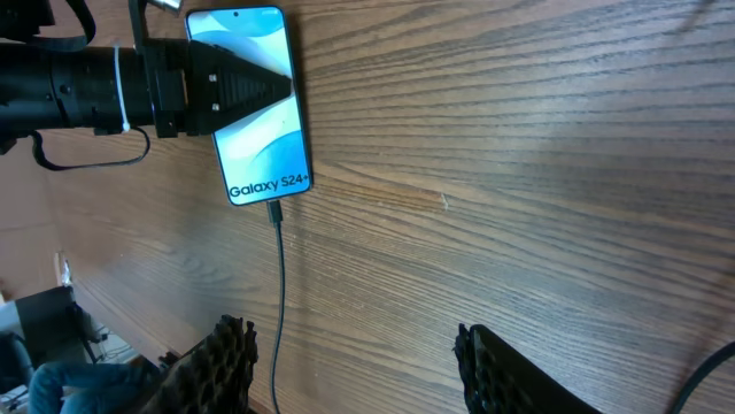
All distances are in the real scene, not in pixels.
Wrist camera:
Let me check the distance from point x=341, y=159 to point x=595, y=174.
Straight line: 19.1 cm.
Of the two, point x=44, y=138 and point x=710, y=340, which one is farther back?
Point x=44, y=138 is further.
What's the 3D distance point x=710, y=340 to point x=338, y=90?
It comes to 29.7 cm.
